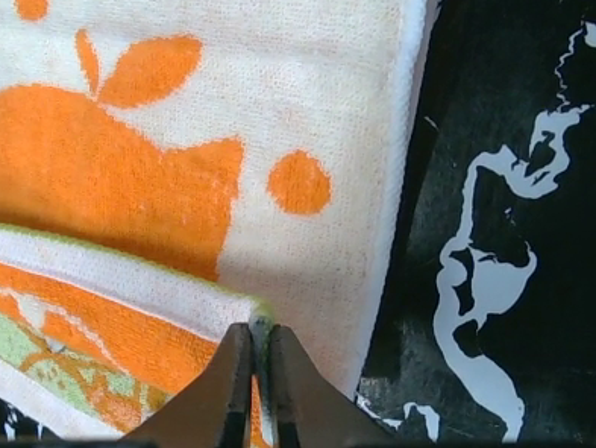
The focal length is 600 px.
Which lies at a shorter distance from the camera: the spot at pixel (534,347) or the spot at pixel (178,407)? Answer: spot at pixel (178,407)
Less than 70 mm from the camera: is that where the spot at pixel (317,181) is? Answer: no
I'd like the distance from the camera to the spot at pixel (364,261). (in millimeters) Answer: 161
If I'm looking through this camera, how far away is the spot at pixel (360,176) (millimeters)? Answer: 157
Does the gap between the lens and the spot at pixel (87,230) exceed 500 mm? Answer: no
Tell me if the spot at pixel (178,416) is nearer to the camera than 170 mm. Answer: yes
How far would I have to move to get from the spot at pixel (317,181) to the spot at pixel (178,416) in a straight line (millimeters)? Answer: 89
